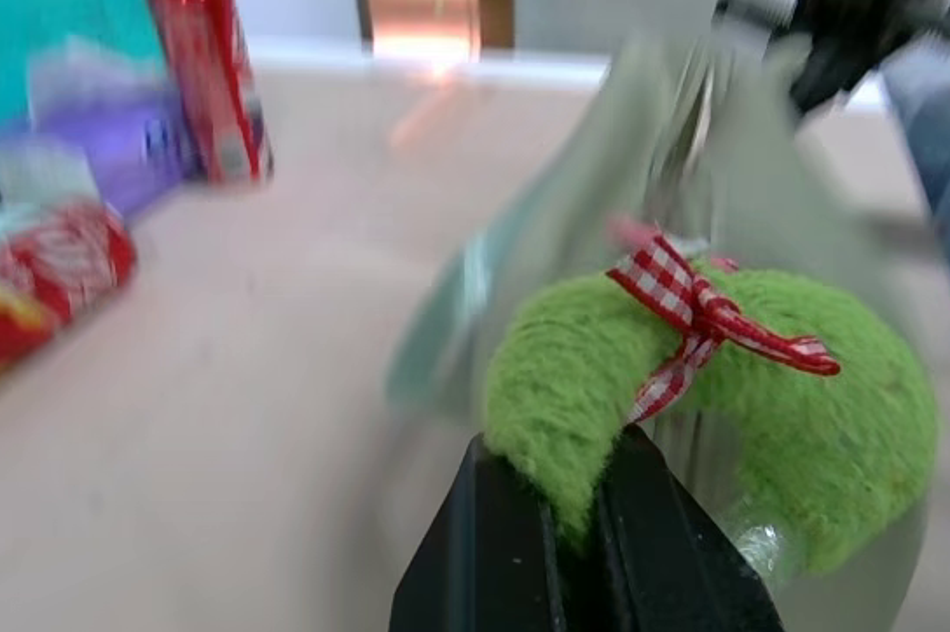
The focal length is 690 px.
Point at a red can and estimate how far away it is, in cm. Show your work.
Position in the image: (194, 9)
Edge pixels: (180, 87), (248, 65)
Apparent size = sqrt((248 - 180)^2 + (87 - 65)^2) = 71 px
Real size: about 4.7 cm
Depth = focal length * real size / apparent size = 690 * 4.7 / 71 = 45.7 cm
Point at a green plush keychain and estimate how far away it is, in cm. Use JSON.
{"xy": [823, 390], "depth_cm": 8.8}
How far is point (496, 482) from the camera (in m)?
0.07
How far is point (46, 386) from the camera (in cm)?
34.1
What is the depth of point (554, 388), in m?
0.08
